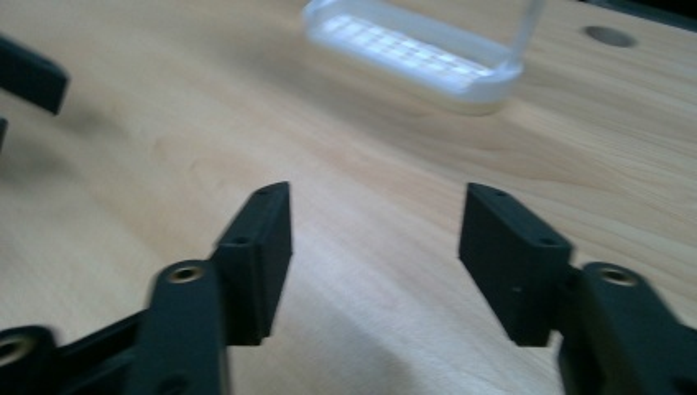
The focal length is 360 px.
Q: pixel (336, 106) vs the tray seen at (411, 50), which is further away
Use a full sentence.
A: For pixel (336, 106) versus the tray seen at (411, 50), the deeper object is the tray seen at (411, 50).
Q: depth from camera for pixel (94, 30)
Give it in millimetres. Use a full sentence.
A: Pixel (94, 30) sits 276 millimetres from the camera.
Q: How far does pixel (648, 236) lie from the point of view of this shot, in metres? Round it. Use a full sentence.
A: The range from the camera to pixel (648, 236) is 0.18 metres.
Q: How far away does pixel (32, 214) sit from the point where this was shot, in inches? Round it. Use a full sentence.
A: The estimated depth of pixel (32, 214) from the camera is 6 inches.
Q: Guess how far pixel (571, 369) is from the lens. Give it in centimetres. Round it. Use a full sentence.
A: The range from the camera to pixel (571, 369) is 7 centimetres.
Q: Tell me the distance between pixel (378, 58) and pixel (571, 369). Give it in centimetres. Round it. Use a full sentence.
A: Pixel (378, 58) and pixel (571, 369) are 22 centimetres apart.
